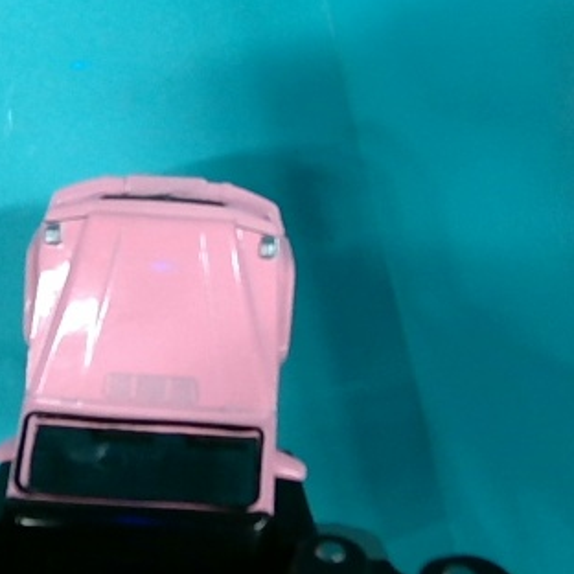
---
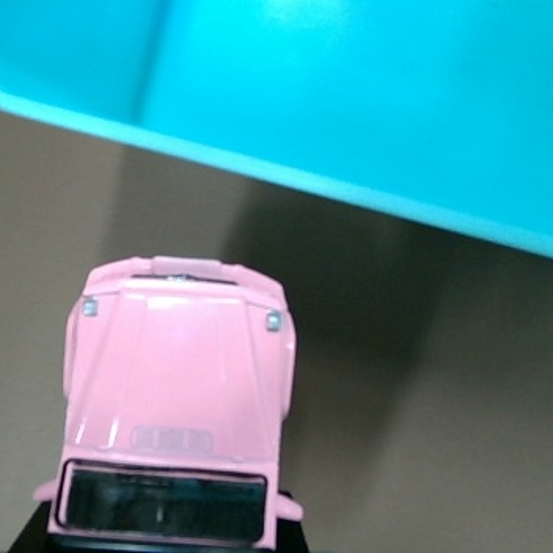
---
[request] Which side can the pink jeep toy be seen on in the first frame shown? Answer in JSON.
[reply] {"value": "left"}
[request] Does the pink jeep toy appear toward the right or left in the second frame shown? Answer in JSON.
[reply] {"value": "left"}
